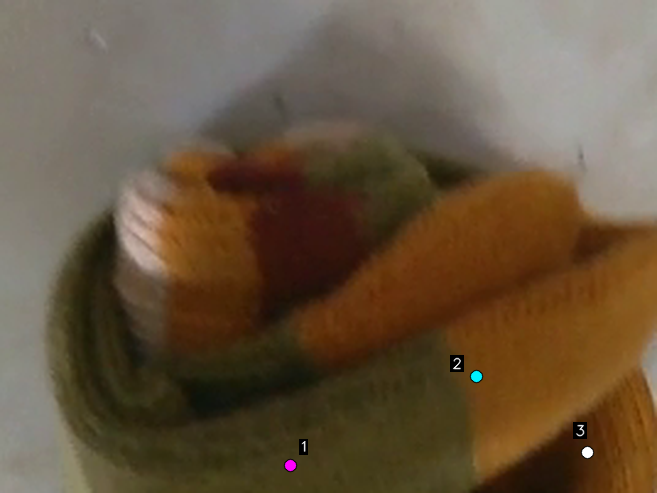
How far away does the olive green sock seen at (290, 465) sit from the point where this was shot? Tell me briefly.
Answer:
Somewhere near 0.09 metres.
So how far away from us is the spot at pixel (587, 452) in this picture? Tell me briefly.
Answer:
I'd say 0.14 metres.
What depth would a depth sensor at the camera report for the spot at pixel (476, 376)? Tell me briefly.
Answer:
That's 0.10 metres.
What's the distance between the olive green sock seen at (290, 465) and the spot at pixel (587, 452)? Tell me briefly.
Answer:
roughly 0.06 metres
